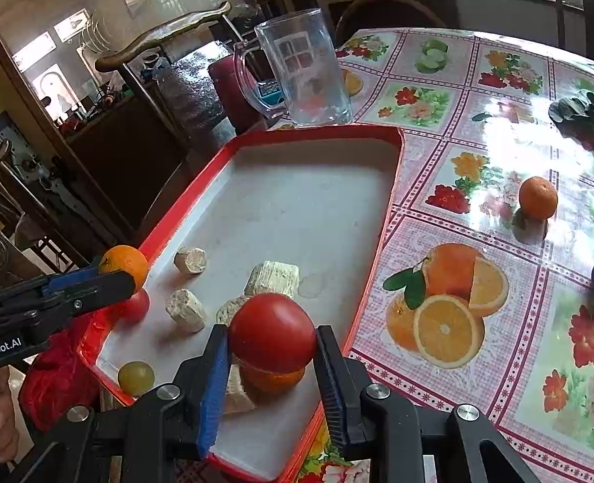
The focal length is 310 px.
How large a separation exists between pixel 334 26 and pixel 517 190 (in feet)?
6.15

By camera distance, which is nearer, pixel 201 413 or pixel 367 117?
pixel 201 413

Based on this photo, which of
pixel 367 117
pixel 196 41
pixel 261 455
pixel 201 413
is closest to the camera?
pixel 201 413

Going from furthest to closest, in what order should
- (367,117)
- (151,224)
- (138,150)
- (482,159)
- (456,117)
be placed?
(138,150) → (151,224) → (367,117) → (456,117) → (482,159)

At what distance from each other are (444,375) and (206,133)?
75.7 cm

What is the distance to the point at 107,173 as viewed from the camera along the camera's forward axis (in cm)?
102.8

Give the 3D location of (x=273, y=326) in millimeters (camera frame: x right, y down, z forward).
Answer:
(-8, 30, 107)

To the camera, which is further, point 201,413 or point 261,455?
point 261,455

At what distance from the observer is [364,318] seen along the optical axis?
7.43 inches

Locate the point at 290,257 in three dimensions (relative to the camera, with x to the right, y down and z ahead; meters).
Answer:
(-0.005, 0.012, 0.240)

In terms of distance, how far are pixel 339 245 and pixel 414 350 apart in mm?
100

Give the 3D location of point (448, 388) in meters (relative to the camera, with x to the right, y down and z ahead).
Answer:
(0.085, 0.079, 0.141)

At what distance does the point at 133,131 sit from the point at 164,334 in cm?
105.0

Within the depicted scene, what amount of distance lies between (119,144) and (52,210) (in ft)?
1.20

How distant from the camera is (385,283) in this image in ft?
0.66

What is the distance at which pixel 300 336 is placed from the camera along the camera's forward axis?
108 mm

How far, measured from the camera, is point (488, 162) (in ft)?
0.81

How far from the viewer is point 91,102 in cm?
102.0

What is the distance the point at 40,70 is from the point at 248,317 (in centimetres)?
557.8

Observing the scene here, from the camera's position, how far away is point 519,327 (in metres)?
0.15

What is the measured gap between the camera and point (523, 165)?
231mm

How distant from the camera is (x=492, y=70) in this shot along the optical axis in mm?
319

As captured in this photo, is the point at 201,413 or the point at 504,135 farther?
the point at 504,135
